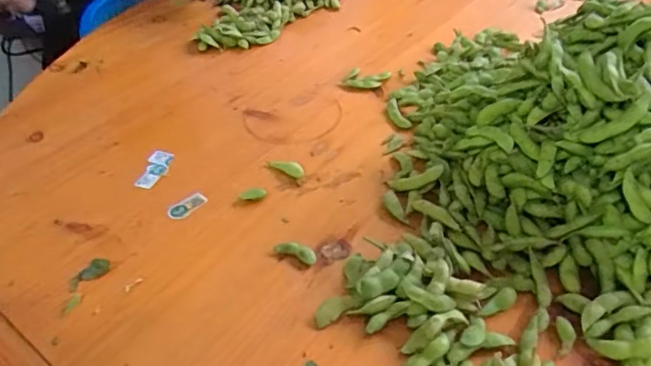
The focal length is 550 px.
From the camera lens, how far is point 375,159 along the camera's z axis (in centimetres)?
51.2

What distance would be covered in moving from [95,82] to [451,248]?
0.461m

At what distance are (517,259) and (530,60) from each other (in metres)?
0.170

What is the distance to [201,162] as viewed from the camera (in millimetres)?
520

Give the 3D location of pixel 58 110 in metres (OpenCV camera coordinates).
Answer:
(-0.289, -0.079, 0.603)

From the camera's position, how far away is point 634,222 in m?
0.384

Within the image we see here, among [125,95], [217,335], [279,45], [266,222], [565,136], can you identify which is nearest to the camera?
[217,335]

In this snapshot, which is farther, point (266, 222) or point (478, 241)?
point (266, 222)

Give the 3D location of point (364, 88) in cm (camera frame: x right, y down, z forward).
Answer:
(4.3, -10.4, 59.8)

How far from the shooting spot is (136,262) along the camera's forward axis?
438 mm

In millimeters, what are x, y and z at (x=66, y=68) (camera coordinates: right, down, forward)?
(-307, -136, 663)

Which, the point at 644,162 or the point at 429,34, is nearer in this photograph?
the point at 644,162

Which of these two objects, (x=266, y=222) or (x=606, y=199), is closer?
(x=606, y=199)

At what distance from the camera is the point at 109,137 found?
21.84 inches

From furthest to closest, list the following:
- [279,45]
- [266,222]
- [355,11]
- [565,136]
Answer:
[355,11] → [279,45] → [266,222] → [565,136]

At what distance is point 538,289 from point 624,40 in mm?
210

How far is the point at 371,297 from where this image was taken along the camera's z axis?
1.249 ft

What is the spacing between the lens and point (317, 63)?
640 mm

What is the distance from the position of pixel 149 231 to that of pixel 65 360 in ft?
0.391

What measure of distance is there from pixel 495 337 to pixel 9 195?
0.430m

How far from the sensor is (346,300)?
383 mm

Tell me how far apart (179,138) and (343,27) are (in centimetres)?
28.9

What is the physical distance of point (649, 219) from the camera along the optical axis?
37.4cm
